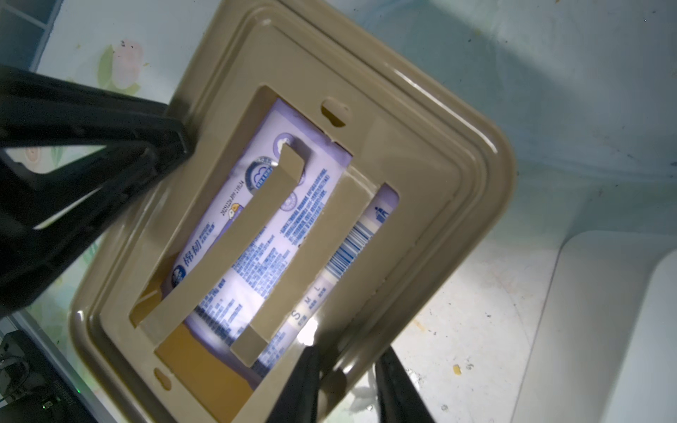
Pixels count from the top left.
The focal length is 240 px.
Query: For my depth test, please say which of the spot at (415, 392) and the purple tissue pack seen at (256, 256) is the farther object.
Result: Between the purple tissue pack seen at (256, 256) and the spot at (415, 392), the one that lies farther from the camera is the purple tissue pack seen at (256, 256).
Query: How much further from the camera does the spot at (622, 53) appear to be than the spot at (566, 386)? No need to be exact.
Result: The spot at (622, 53) is farther from the camera than the spot at (566, 386) by 2 cm.
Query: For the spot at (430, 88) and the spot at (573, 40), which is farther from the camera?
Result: Measured from the camera, the farther of the spot at (430, 88) and the spot at (573, 40) is the spot at (573, 40).
